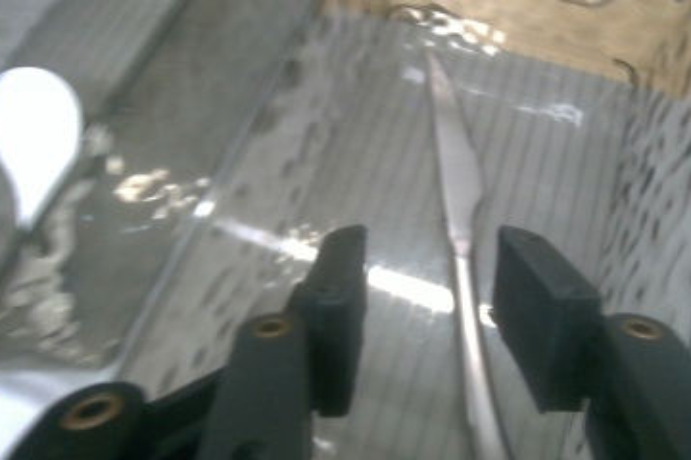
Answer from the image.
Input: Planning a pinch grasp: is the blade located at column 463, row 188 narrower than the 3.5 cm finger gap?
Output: yes
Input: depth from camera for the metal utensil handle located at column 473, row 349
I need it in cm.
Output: 18.8
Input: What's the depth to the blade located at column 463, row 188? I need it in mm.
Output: 214
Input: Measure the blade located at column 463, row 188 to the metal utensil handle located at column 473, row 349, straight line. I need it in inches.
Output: 3.1
